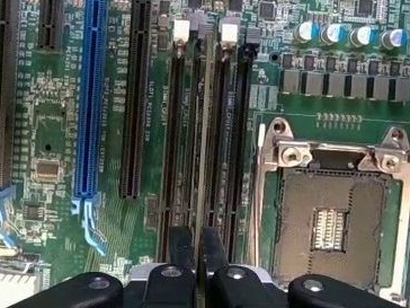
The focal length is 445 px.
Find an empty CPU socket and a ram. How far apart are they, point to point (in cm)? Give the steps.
Empty CPU socket: pixel (328, 217), depth ≈ 20.8 cm
Ram: pixel (201, 132), depth ≈ 20.4 cm
Difference in the image plane ≈ 7.3 cm
Depth difference = 20.8 − 20.4 = 0.4 cm
Total distance = √(difference in the image plane² + depth difference²) = √(7.3² + 0.4²) = 7.3 cm
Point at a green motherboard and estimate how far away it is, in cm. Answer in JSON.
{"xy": [36, 156], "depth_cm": 20.7}
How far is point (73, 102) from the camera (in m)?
0.206
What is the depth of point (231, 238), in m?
0.208
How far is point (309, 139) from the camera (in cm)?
20.7
